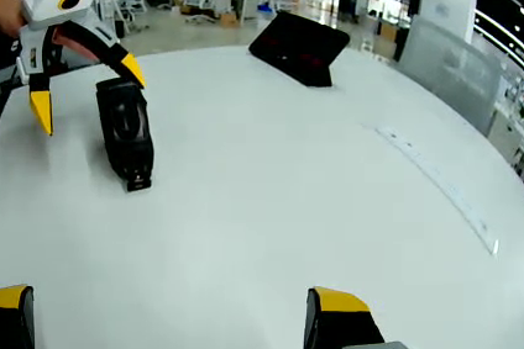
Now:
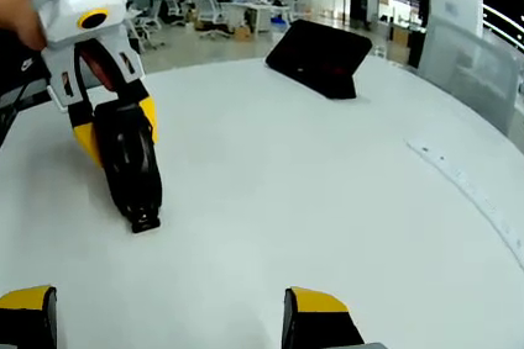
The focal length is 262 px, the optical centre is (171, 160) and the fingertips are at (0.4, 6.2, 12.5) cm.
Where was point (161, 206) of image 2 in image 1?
[153, 170]
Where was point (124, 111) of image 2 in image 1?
[126, 89]
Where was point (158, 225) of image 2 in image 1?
[150, 186]
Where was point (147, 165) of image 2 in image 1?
[142, 134]
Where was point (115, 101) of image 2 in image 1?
[118, 81]
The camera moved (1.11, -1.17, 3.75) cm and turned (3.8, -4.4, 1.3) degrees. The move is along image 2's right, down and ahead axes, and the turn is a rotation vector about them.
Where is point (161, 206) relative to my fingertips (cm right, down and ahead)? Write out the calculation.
Match in image 1: (153, 170)
Lens distortion: small
Corrected for the turn = (153, 170) rotated by (-3.8, 4.4, -1.3) degrees = (174, 188)
Shift in y = 188 − 206 = -18 px
Pixels from centre = 188 − 160 = 28 px
Depth = (focal length × move down − pixels from centre × move ahead) / shift = (262 × (-1.17) − 28 × 3.75) / (-18) = (-306.54 − 105) / (-18) = -411.54 / (-18) = 22.9 cm
Right of the camera = (x − centre x) × depth / focal length = (161 − 171) × 22.9 / 262 = -0.9 cm
Down from the camera = (y − centre y) × depth / focal length = (206 − 160) × 22.9 / 262 = 4.0 cm
Offset = (right, down, depth) − fingertips = (-0.9, 4.0, 22.9) − (0.4, 6.2, 12.5) = (-1.3, -2.2, 10.4) cm
Would closing now pinch that exact spot? no
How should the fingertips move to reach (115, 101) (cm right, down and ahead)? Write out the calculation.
Match in image 1: (118, 81)
Lens distortion: too large to triangulate
Depth by eye ≈ 22.4 cm
Right of the camera ≈ -4.9 cm
Down from the camera ≈ -5.2 cm
Offset = (right, down, depth) − fingertips = (-4.9, -5.2, 22.4) − (0.4, 6.2, 12.5) = (-5.3, -11.4, 9.9) cm
Would closing now pinch that exact spot? no
